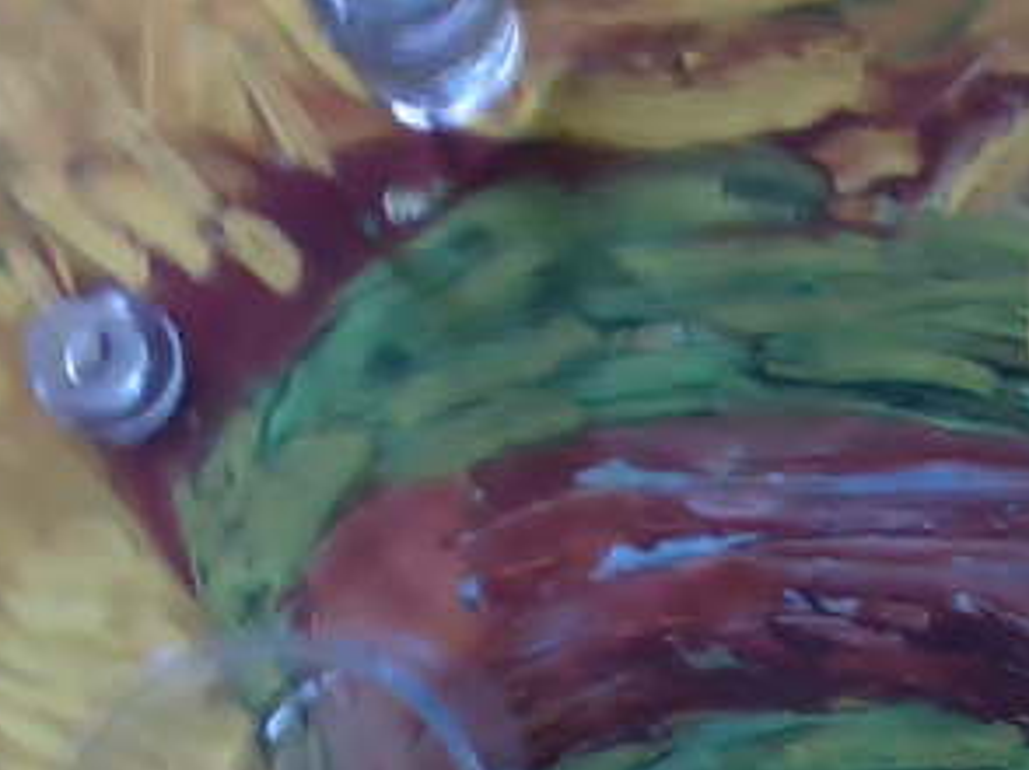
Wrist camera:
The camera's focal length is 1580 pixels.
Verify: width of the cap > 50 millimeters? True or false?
false

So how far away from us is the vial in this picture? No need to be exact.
In camera coordinates, the vial has a depth of 340 millimeters.

